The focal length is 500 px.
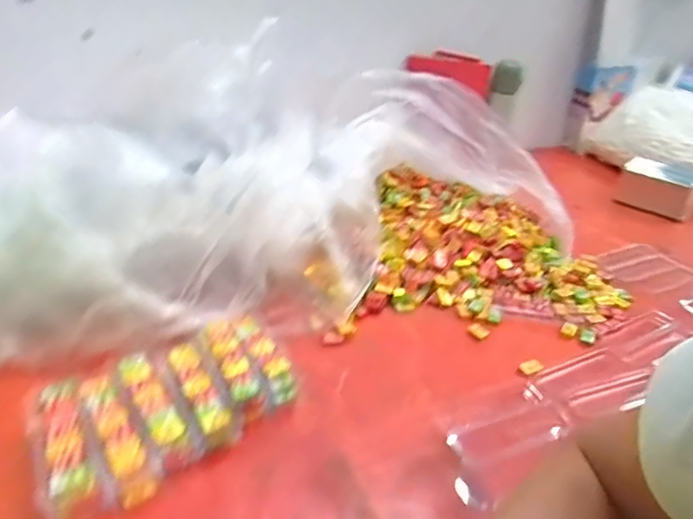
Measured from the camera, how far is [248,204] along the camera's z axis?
602 millimetres

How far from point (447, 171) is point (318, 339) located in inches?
21.16

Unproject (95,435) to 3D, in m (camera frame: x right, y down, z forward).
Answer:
(-0.217, 0.153, 0.440)

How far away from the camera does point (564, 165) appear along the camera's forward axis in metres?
1.269

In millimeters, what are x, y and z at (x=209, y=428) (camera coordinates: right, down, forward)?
(-125, 155, 463)

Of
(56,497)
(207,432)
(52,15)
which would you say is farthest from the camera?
(52,15)

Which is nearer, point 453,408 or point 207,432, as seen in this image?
point 207,432

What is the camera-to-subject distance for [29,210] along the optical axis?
55.1cm

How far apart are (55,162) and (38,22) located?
37.8 centimetres

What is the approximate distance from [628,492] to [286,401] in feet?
1.049

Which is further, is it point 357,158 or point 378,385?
point 357,158

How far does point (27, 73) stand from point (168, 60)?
233 millimetres

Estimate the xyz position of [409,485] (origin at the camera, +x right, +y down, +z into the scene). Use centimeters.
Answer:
(5.7, 20.6, 45.6)

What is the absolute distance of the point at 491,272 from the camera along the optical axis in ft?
2.441

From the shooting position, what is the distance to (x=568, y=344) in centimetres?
63.8

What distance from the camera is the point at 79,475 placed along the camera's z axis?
1.345ft

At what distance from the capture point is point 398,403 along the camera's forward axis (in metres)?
0.542

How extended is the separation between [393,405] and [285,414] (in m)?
0.116

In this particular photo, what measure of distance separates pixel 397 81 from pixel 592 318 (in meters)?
0.544

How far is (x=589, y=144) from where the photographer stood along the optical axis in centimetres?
130.1

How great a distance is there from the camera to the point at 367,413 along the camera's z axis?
0.529 m

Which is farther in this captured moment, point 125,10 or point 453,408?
point 125,10

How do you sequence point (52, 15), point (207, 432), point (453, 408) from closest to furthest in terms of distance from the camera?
point (207, 432)
point (453, 408)
point (52, 15)
